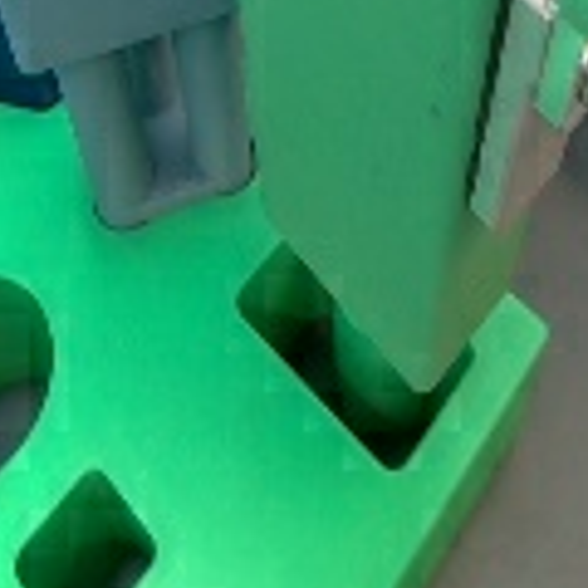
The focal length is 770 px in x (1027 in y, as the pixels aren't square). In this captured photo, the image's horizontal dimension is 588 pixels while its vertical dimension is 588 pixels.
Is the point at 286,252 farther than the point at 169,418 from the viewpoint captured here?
Yes

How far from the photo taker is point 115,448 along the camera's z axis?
0.689 ft

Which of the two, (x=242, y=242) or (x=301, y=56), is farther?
(x=242, y=242)

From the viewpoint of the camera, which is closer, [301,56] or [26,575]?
[301,56]

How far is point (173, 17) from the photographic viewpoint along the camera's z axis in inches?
7.28

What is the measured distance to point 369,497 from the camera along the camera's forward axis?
0.201 metres

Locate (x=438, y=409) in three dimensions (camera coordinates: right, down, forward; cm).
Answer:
(4.7, 2.7, 24.9)

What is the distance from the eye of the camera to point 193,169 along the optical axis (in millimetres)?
239

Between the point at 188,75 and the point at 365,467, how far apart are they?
0.305ft

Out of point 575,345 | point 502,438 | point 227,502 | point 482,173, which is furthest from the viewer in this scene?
point 575,345

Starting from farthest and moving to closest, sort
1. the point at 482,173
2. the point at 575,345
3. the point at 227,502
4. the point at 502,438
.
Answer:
the point at 575,345
the point at 502,438
the point at 227,502
the point at 482,173

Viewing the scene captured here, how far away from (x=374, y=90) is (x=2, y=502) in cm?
13.5

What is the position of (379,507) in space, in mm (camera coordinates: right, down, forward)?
(22, 41, 200)

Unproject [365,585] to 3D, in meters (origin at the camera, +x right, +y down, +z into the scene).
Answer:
(0.018, 0.053, 0.193)

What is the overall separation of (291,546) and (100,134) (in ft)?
0.315

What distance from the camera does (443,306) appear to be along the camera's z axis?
0.153 meters

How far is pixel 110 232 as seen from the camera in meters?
0.239

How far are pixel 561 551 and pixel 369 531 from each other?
0.263 ft

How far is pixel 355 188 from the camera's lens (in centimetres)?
15.0

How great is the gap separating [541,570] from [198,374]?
4.57 inches

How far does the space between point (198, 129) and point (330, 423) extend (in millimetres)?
74

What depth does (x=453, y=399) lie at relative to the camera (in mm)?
211

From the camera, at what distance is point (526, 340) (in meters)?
0.217
